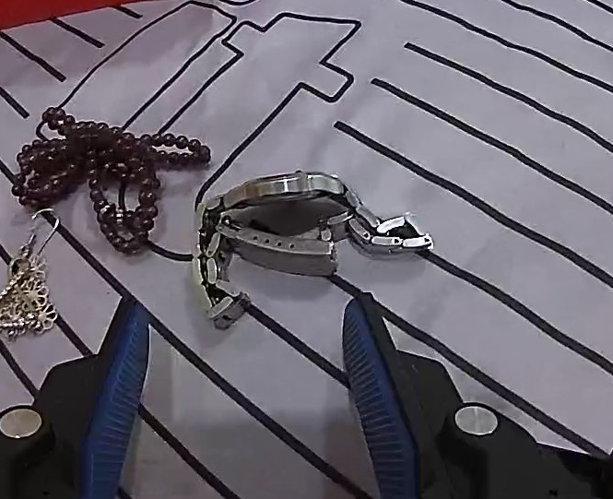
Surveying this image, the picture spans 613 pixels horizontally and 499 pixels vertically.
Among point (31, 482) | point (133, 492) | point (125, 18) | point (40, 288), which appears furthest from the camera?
point (125, 18)

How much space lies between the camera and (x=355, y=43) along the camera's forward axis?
0.574 ft

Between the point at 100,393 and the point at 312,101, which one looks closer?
the point at 100,393

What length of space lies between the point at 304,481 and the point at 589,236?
0.092m

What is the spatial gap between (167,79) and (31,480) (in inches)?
5.57

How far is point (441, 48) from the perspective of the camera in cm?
16.9

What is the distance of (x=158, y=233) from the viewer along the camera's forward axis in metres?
0.156

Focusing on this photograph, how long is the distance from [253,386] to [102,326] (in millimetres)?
45

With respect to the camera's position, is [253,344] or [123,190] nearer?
[253,344]

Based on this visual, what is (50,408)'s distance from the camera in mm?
85

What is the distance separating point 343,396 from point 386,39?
0.111 meters

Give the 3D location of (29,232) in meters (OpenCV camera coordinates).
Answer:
(-0.085, -0.003, 0.162)

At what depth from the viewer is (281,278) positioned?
0.145 m

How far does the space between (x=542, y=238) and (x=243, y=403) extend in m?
0.084

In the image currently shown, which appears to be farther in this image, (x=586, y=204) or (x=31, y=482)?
(x=586, y=204)

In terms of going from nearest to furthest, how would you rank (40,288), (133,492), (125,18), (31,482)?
(31,482) < (133,492) < (40,288) < (125,18)

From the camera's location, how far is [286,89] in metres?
0.170

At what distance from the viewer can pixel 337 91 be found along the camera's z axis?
0.550ft

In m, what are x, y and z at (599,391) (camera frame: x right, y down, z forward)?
(0.069, 0.035, 0.120)

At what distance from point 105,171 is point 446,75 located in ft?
0.353

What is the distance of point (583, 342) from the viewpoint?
0.125 m

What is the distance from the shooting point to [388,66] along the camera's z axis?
169 millimetres

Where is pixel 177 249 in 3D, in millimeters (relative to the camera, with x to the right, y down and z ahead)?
(-35, 0, 153)
